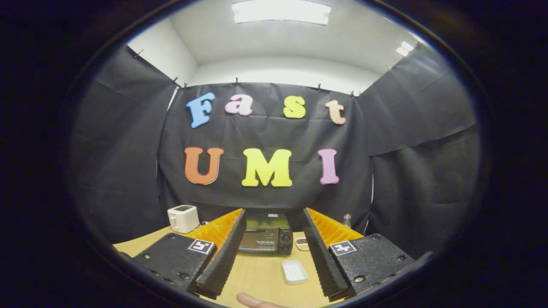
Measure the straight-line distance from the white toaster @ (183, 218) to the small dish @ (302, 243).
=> 67.2 centimeters
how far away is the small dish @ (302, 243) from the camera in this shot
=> 58.9 centimeters
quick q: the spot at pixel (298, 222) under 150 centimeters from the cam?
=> yes
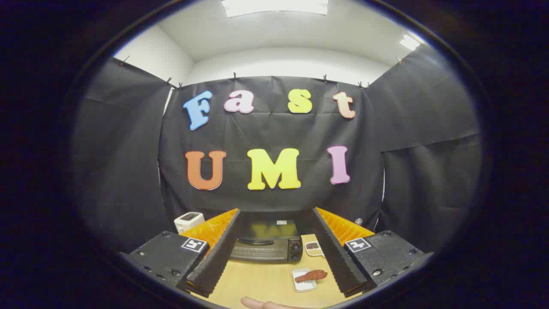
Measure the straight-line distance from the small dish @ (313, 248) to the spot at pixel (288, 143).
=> 77.7 centimeters
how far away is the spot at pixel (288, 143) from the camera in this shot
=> 94.9 centimeters
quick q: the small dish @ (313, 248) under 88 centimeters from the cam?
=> yes
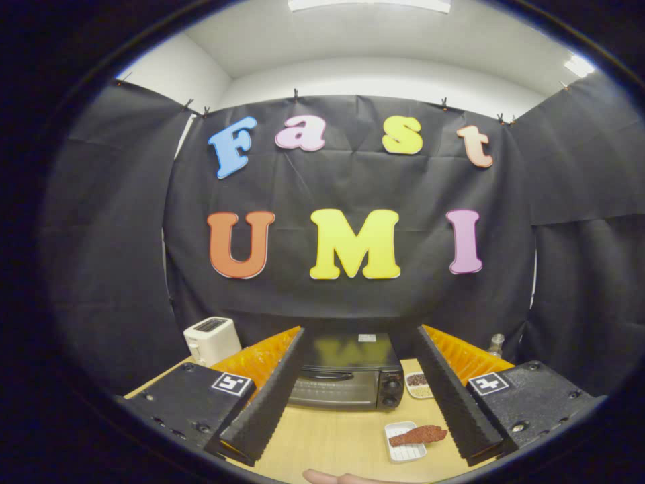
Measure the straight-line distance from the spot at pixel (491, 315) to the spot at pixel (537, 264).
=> 37.6 centimeters
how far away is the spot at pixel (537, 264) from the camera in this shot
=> 62.1 centimeters
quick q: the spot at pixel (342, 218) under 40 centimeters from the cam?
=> no
